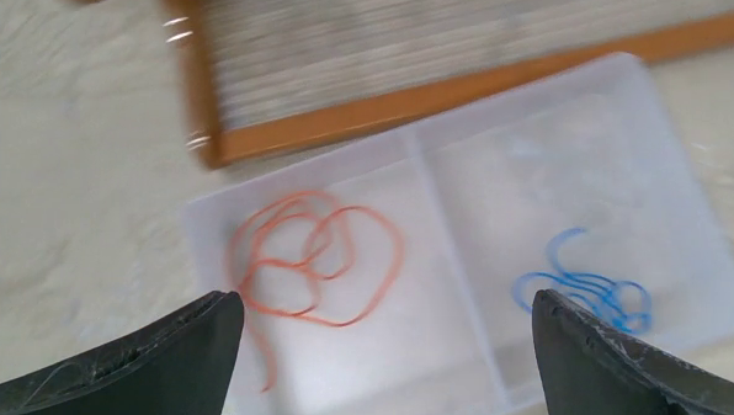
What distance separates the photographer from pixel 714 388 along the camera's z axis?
75 mm

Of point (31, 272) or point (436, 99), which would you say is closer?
point (436, 99)

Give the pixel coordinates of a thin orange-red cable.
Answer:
(309, 262)

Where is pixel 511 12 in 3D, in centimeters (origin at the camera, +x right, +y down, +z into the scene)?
(10.6, -14.3, 38.1)

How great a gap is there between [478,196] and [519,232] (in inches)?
1.42

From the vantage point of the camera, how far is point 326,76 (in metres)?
0.388

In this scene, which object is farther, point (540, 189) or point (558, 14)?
point (558, 14)

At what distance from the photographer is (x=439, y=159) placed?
35.8 centimetres

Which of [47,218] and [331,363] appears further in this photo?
[47,218]

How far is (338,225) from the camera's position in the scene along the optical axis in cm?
35.4

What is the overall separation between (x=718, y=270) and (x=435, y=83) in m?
0.212

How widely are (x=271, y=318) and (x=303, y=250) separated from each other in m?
0.049

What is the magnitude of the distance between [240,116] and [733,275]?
0.331 m

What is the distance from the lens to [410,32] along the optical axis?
387mm

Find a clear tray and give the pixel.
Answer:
(351, 404)

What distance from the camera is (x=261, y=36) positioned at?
401 mm

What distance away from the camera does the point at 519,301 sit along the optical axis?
0.335m

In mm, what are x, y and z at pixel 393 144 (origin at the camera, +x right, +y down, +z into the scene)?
(17, -39, 330)

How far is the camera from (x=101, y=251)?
1.256ft
